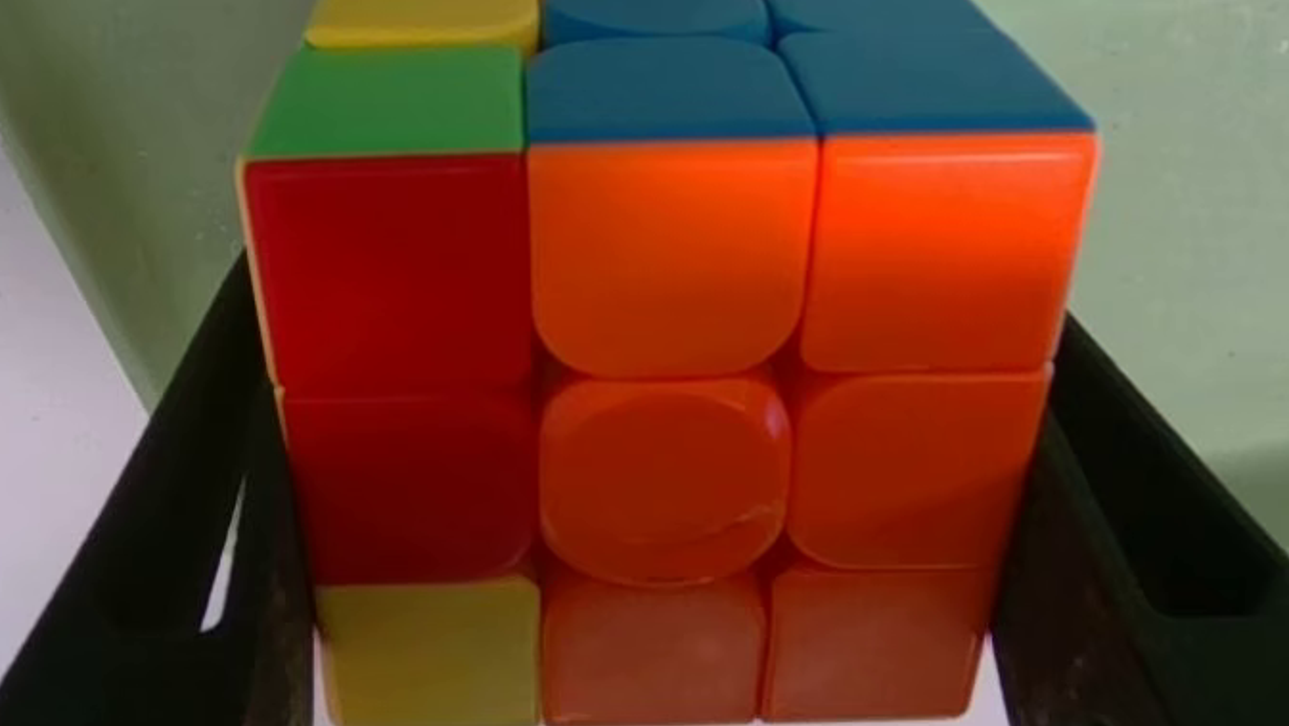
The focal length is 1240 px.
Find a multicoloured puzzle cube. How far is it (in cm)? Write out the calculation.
Position in the image: (671, 163)
Endpoints: (261, 314), (1062, 314)
Size in the image = 1062 - 261 = 801 px
True size ~ 6.1 cm
Depth = focal length * true size / size in the image = 1240 * 6.1 / 801 = 9.4 cm
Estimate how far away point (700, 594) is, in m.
0.107
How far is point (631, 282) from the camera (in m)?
0.092
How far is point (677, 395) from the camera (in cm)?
9.6
